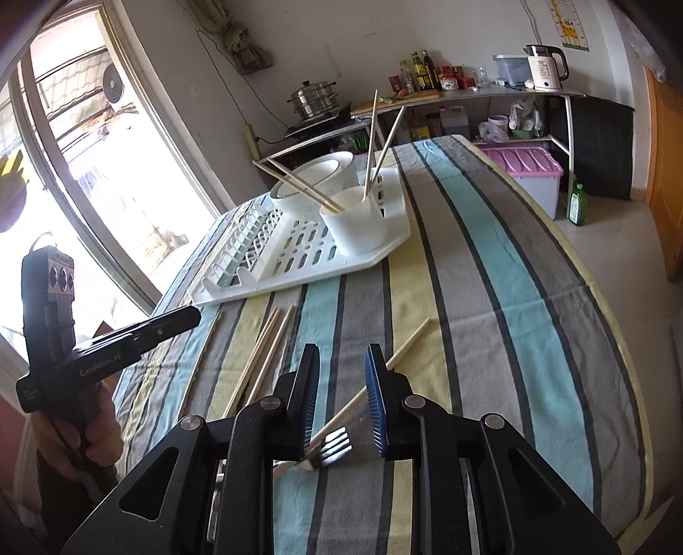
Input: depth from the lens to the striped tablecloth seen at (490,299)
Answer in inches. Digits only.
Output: 8.4
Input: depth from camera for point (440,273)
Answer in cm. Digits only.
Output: 25.9
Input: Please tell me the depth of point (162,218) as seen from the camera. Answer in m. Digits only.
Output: 2.723
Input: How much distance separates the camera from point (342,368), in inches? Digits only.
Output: 9.0
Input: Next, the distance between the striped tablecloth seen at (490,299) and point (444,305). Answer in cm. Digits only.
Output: 4.5
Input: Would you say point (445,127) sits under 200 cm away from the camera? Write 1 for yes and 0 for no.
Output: 1
